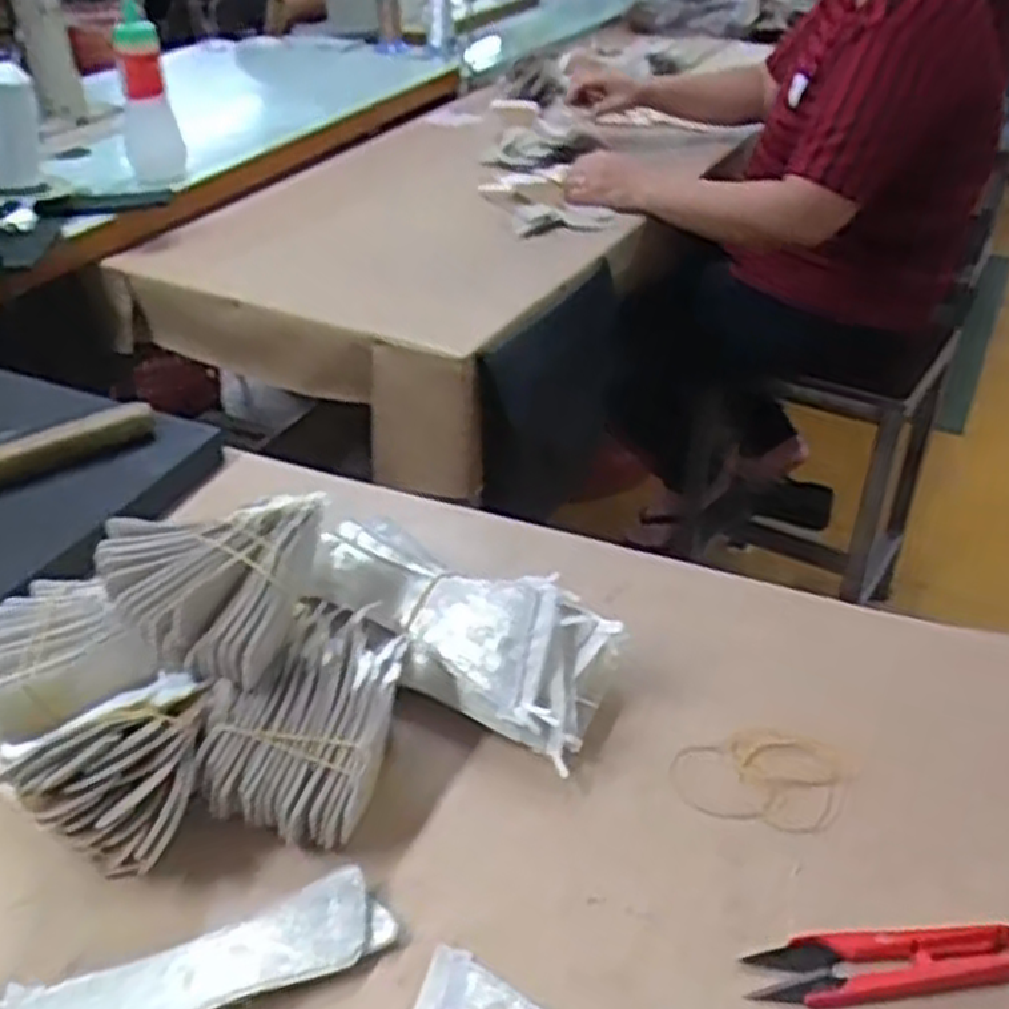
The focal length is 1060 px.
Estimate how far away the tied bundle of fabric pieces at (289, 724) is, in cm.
52.8
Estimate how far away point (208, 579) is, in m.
0.502
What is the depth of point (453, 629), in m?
0.544
